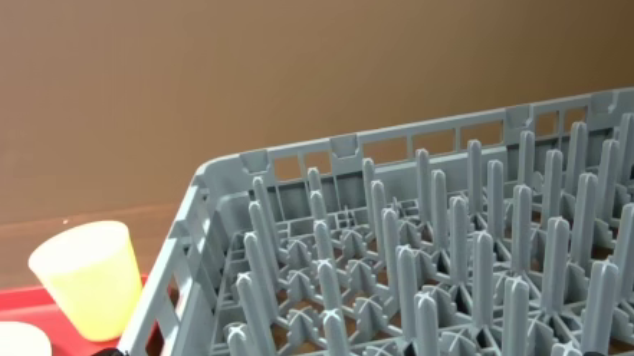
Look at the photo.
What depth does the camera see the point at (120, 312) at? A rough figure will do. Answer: ~15 inches
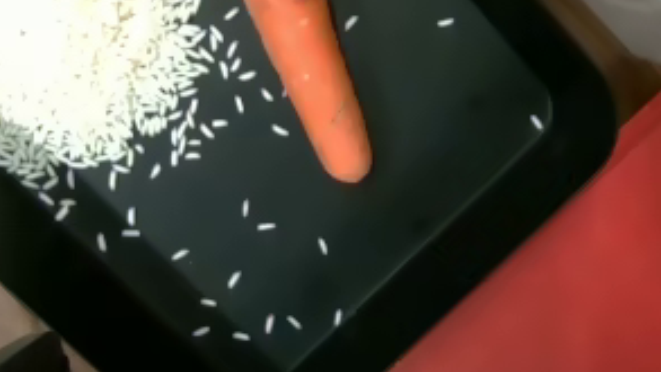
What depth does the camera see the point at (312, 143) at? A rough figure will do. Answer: ~11 inches
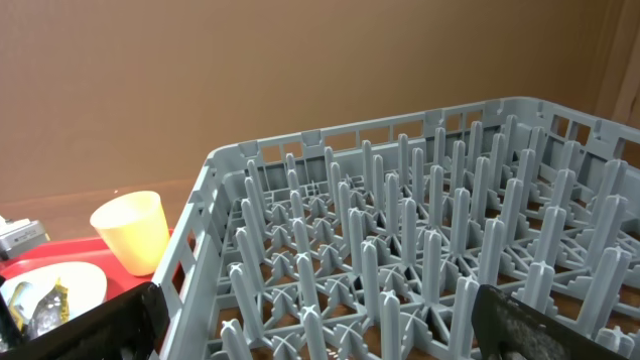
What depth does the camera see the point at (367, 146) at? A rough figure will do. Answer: ~18 inches
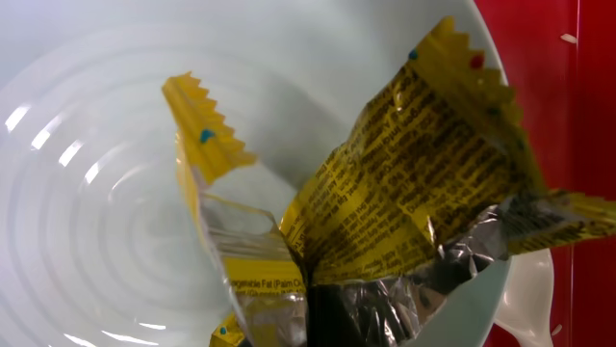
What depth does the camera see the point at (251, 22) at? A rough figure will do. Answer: ~3 inches
